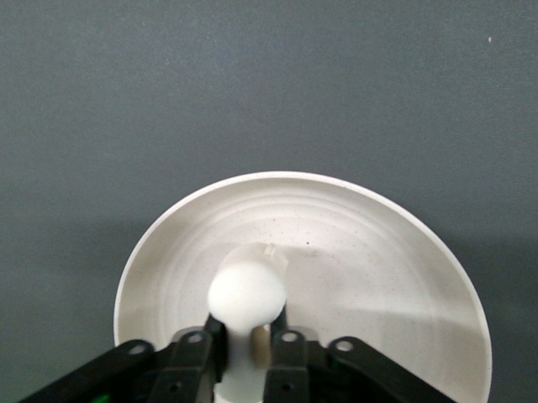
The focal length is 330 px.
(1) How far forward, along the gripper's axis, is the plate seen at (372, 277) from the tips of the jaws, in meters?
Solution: around 0.015 meters
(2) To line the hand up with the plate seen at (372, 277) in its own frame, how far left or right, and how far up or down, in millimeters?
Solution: 65 millimeters to the right / 22 millimeters up
